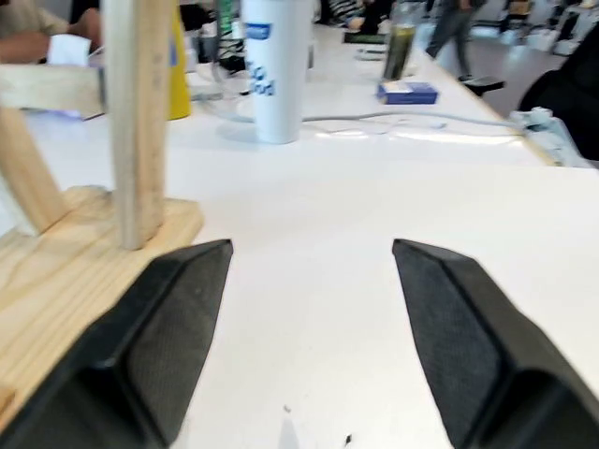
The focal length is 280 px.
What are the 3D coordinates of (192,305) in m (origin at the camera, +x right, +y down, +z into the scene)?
(-0.028, 0.017, 0.072)

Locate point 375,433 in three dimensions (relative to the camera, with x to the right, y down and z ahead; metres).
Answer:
(0.040, 0.108, 0.157)

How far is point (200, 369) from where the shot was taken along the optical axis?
78mm

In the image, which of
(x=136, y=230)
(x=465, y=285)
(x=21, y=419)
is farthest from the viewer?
(x=136, y=230)

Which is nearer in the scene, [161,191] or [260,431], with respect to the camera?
[260,431]

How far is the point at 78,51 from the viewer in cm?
46.3

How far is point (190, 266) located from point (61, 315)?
0.195m

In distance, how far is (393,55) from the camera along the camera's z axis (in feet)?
2.145

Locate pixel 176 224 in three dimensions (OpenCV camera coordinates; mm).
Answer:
(-127, -13, 284)

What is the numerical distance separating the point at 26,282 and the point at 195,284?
9.42 inches

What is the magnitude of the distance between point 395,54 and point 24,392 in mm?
799

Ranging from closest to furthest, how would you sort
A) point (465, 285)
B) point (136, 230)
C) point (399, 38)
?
1. point (465, 285)
2. point (136, 230)
3. point (399, 38)

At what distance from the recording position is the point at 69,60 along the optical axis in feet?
1.559

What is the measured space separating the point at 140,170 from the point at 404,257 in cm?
21.1

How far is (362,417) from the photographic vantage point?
16.3cm

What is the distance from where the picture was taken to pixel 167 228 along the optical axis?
0.914 ft

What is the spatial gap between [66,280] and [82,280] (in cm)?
1.2

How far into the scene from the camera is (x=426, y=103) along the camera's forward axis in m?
0.591

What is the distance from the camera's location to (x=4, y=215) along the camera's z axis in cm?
29.1

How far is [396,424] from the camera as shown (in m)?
0.161

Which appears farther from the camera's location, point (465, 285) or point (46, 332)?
point (46, 332)

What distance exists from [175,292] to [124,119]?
0.184 meters

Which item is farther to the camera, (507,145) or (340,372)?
(507,145)
